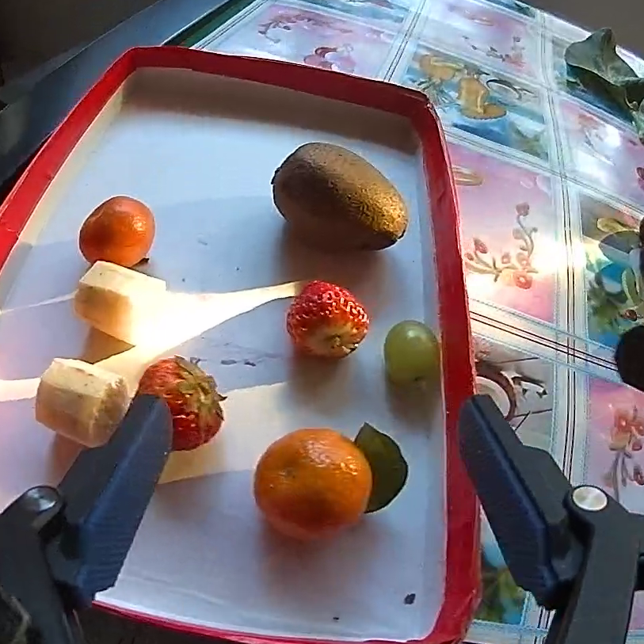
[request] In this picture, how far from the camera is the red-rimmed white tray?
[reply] Close to 0.28 m.
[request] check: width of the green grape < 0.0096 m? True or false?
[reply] false
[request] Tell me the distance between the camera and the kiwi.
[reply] About 0.20 m from the camera.
